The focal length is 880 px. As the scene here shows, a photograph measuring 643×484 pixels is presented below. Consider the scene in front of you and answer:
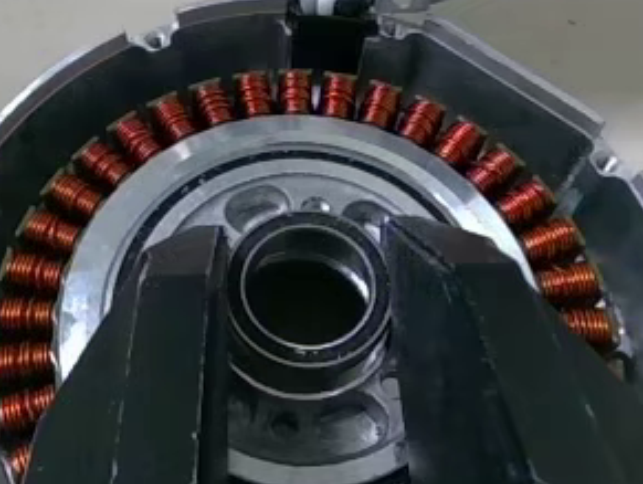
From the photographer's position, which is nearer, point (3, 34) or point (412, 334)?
point (412, 334)

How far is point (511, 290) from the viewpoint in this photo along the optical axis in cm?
8.4

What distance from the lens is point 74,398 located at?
0.069 m

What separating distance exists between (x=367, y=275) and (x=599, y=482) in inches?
1.80

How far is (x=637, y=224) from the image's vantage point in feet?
0.378

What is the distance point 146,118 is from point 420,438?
0.186 ft

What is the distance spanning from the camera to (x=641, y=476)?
0.220 feet

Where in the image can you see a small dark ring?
[310,303]

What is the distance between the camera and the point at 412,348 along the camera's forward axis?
3.69 inches

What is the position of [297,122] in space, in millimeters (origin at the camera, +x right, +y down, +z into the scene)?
(-3, -15, 111)

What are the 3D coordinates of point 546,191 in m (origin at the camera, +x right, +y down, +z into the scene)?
(0.028, -0.007, 0.114)

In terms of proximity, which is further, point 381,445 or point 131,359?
point 381,445

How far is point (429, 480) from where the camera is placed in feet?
0.285

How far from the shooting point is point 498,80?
4.49 inches

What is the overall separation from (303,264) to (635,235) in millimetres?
42

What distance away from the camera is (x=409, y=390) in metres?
0.093

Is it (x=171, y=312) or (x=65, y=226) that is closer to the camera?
(x=171, y=312)
